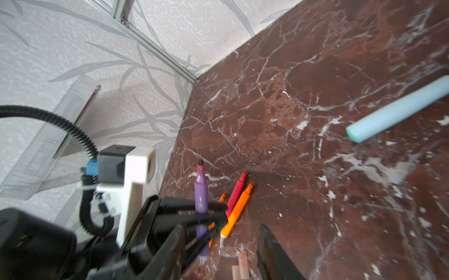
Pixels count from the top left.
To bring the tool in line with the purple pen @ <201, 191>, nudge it left.
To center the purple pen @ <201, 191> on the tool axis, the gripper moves 0.017 m left and 0.039 m down.
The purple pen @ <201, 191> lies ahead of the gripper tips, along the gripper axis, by 0.072 m.
